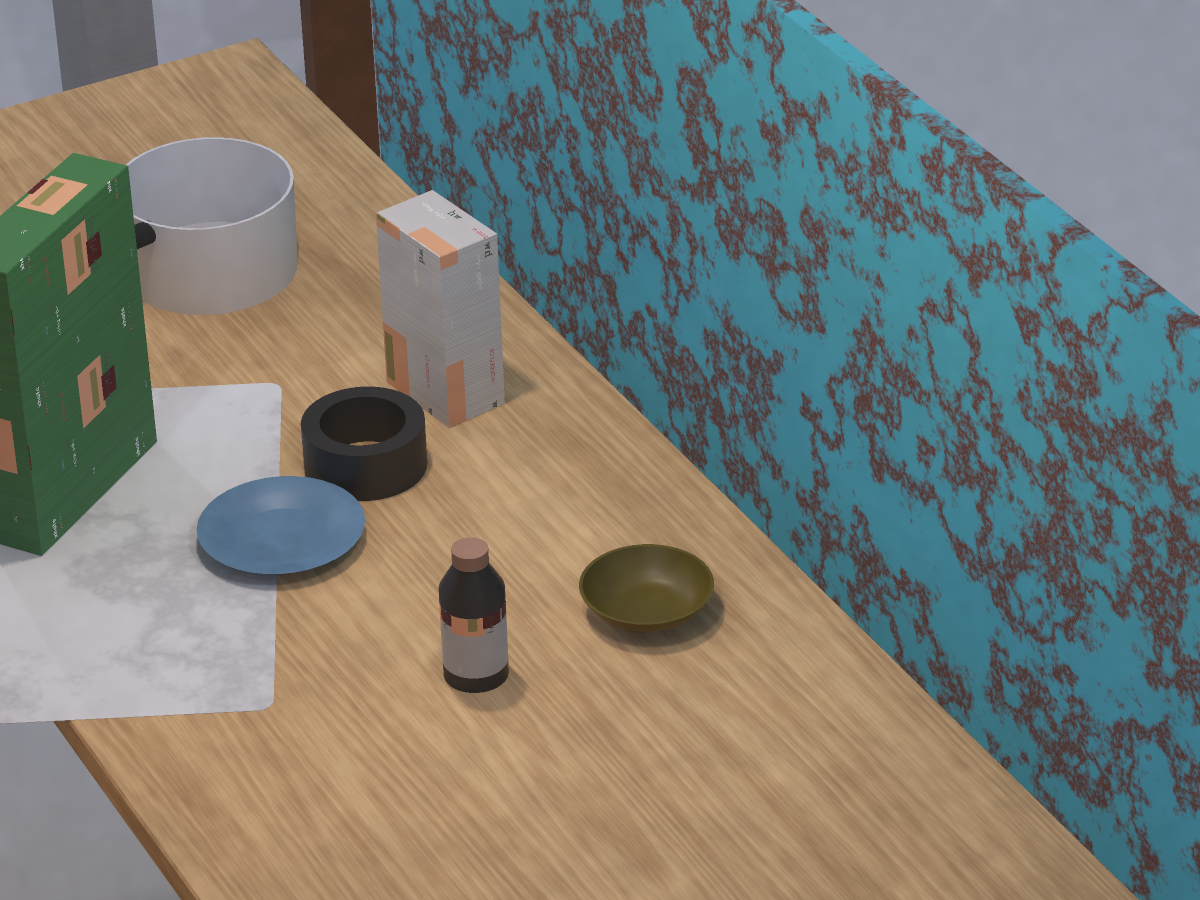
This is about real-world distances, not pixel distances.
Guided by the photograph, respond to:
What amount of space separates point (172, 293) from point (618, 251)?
0.442m

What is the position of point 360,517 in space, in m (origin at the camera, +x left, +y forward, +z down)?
(0.206, 3.460, 0.058)

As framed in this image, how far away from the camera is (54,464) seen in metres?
3.433

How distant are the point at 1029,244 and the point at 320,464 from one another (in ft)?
2.257

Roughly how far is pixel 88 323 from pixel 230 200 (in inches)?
18.77

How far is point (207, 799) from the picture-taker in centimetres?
317.6

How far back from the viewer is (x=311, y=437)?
3506mm

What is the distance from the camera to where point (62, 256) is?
11.036 feet

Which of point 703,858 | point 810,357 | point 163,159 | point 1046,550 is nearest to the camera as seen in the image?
point 703,858

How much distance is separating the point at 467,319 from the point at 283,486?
0.727 feet

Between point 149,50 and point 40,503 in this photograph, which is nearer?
point 40,503

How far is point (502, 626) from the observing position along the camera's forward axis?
10.695ft

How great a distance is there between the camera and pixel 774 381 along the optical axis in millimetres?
3671

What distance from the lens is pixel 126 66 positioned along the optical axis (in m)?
5.029

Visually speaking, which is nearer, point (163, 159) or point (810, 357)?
point (810, 357)

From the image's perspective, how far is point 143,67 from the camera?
16.543 ft

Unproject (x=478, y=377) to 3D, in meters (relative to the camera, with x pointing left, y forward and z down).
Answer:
(0.109, 3.592, -0.065)
